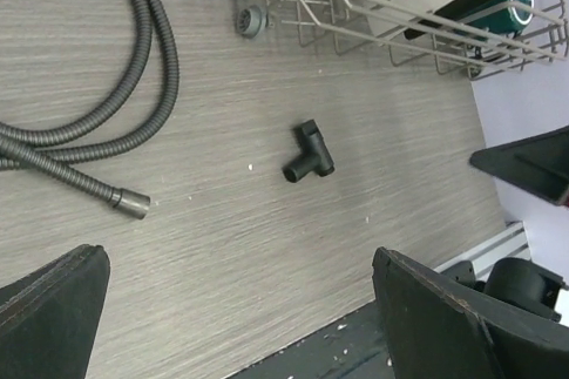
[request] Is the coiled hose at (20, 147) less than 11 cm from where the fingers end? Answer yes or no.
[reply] no
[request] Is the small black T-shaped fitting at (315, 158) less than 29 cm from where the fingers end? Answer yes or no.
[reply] no
